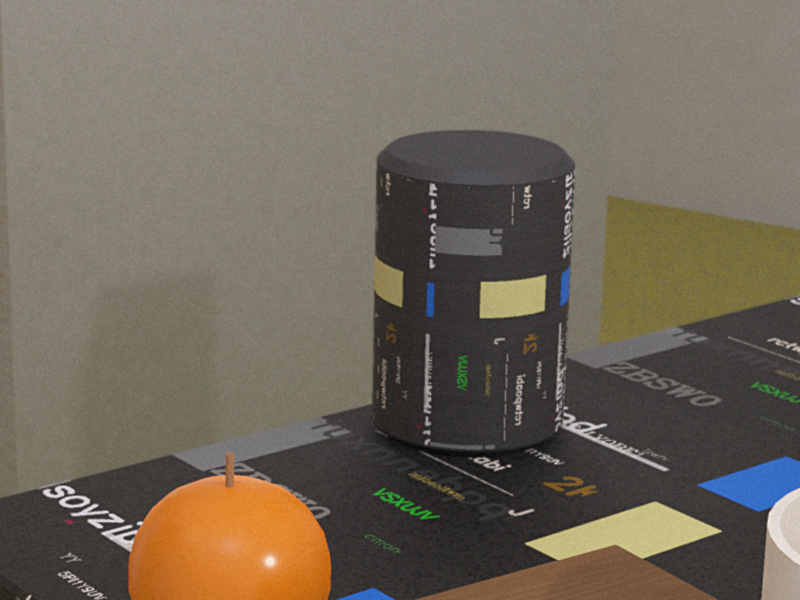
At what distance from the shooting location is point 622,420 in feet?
2.78

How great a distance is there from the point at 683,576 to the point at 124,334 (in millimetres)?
814

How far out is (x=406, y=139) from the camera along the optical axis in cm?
81.7

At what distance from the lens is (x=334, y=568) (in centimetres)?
70.8

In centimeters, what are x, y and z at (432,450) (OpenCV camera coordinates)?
(1.2, 5.6, 80.4)

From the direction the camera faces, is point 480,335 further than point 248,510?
Yes

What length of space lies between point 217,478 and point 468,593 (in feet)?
0.31

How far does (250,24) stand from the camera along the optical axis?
147.1 centimetres

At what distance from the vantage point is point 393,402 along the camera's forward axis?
80.8cm

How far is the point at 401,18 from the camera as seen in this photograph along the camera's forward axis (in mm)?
1552

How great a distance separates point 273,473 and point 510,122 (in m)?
0.89

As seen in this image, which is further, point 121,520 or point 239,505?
point 121,520

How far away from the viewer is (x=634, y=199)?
3.58 m

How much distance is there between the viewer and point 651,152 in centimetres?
354.4

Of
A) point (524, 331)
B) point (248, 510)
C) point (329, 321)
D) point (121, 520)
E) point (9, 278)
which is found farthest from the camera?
point (329, 321)

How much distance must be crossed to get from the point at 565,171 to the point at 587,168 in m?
0.93

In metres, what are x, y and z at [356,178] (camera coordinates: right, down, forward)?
(-0.032, -0.088, 1.563)
